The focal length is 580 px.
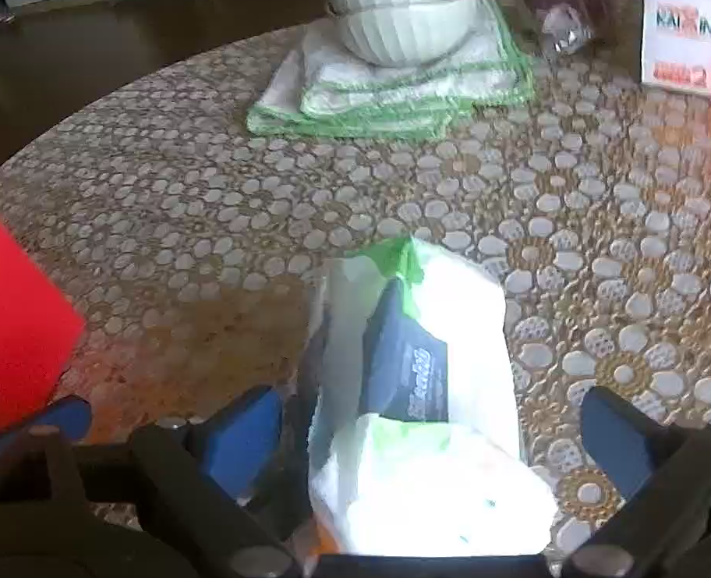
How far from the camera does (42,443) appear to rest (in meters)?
0.082

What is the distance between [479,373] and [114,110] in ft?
1.325

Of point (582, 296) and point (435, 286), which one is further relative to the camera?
point (582, 296)

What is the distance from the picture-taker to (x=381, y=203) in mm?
265

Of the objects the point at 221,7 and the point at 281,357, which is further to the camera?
the point at 221,7

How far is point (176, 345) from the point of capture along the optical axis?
0.246 metres

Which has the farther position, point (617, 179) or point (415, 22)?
point (415, 22)

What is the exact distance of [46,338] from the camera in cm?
24.5

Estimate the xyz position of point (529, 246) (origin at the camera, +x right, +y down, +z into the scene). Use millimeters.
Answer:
(69, -17, 225)

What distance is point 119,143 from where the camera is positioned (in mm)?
385

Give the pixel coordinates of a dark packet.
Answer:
[405,362]

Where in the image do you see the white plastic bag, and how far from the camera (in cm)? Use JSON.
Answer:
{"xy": [422, 413], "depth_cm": 12.0}

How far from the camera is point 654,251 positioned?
0.674 feet

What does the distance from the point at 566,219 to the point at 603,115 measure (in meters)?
0.076

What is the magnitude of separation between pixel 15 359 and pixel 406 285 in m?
0.195

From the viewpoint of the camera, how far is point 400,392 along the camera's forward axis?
0.393 ft

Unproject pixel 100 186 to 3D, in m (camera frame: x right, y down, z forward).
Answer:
(-0.169, -0.065, 0.353)

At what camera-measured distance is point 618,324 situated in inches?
7.53

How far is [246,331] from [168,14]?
219.3 cm
